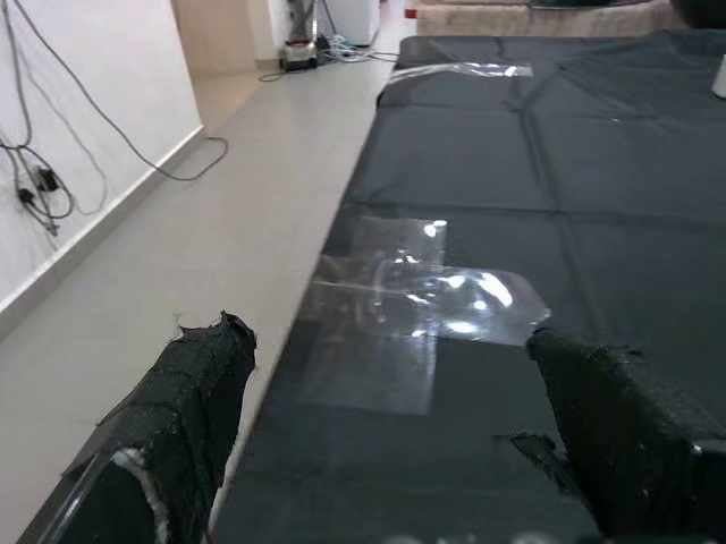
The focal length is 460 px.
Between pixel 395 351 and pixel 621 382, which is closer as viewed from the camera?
pixel 621 382

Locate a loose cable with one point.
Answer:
(106,117)

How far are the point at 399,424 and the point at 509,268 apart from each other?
132 millimetres

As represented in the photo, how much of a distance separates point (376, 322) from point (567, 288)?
11.3 centimetres

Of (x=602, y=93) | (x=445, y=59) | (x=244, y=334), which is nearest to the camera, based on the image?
(x=244, y=334)

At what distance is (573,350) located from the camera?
8.8 cm

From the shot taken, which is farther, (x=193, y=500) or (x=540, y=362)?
(x=540, y=362)

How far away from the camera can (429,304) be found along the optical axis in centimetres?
26.5

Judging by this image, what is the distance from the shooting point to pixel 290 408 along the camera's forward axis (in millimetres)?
210

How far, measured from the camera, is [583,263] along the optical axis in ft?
0.920

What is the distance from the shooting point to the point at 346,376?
0.224 metres

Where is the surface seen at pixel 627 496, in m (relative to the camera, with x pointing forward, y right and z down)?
(0.069, 0.039, 0.034)

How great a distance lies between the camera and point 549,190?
355mm

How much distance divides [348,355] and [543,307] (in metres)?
0.114

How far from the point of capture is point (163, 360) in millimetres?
79

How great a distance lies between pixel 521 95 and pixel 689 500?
537 mm

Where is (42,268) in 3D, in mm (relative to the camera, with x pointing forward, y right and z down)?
(1356, -960, -11)

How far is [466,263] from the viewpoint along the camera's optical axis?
29.3 cm
